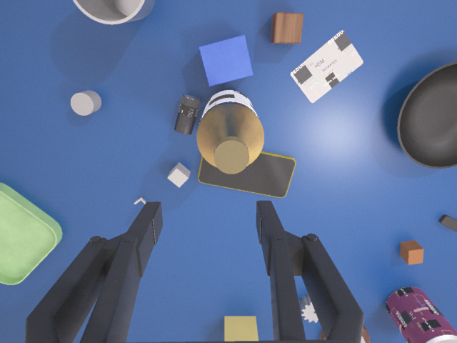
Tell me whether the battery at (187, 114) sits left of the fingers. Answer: Yep.
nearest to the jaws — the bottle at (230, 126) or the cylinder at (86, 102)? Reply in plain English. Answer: Pretty sure it's the bottle.
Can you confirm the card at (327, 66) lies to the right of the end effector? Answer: Yep.
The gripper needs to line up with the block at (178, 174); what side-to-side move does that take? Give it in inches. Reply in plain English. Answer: About 2.3 inches left.
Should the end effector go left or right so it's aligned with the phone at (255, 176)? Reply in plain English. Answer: Confirmed: right.
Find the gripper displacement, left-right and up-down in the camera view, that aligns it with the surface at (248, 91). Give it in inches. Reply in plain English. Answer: 1.7 inches right and 1.6 inches up, roughly.
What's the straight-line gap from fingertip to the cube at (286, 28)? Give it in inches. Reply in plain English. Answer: The cube at (286, 28) is 11.3 inches away.
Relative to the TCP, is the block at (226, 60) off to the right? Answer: Yep.
